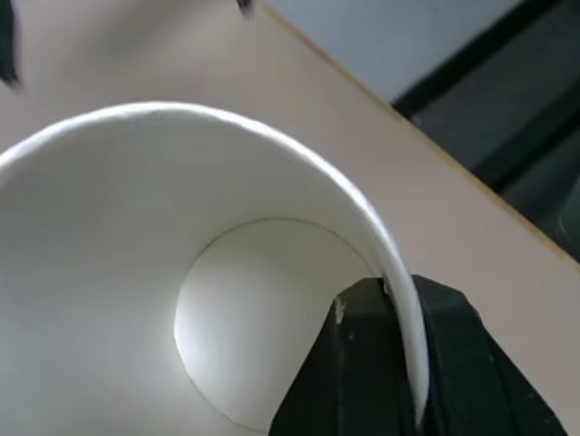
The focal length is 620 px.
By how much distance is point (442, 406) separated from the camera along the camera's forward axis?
0.199 ft

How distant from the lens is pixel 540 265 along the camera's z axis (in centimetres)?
28.7

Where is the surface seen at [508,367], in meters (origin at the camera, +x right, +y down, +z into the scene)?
(0.024, 0.016, 0.066)

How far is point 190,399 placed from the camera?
135 mm

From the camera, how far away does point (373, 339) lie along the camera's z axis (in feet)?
0.227

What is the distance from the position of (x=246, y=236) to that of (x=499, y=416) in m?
0.082

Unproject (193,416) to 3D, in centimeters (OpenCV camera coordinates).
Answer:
(-2.1, 4.3, 13.2)

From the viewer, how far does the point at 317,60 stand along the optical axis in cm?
38.1

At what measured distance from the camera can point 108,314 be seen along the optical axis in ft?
0.396

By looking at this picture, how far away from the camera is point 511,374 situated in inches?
2.56

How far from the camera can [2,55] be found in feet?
0.632

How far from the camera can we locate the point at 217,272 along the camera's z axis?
0.138 m

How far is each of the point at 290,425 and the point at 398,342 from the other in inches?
0.62

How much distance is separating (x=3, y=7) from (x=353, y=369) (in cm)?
18.2

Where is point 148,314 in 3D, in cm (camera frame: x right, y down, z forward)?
(-3.0, 2.1, 13.2)
